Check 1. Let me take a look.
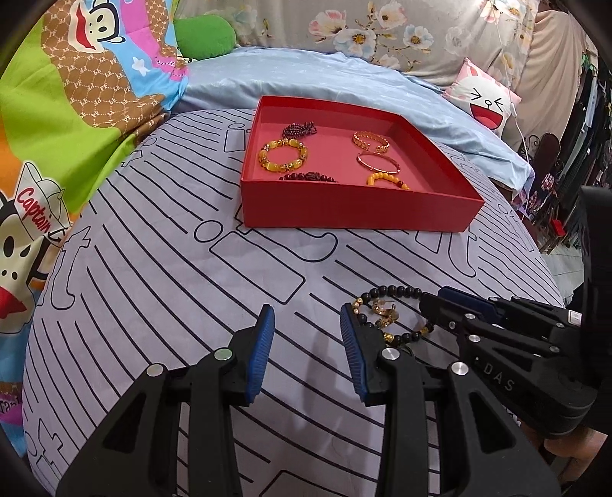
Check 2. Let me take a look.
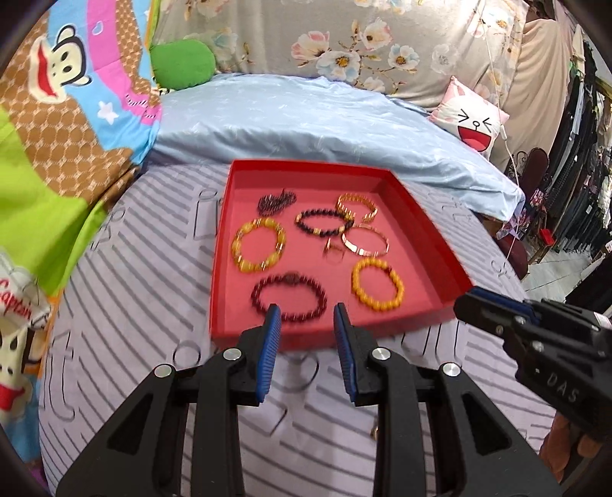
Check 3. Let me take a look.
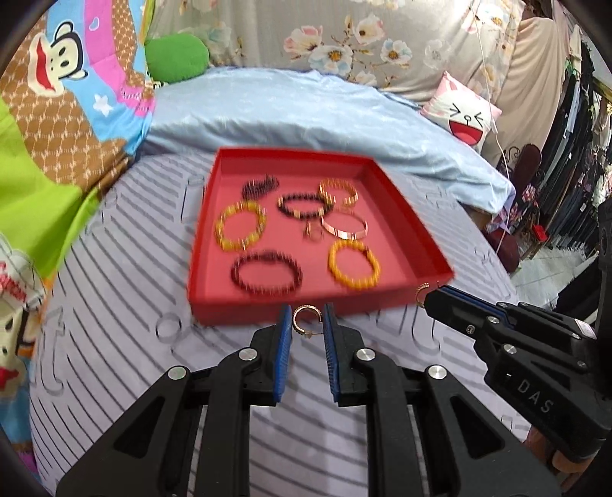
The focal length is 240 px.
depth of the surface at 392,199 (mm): 301
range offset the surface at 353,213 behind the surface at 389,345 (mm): 114
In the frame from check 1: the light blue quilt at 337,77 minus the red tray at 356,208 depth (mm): 366
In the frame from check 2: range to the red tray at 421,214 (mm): 271
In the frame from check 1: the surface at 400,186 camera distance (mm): 260
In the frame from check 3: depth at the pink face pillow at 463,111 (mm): 803
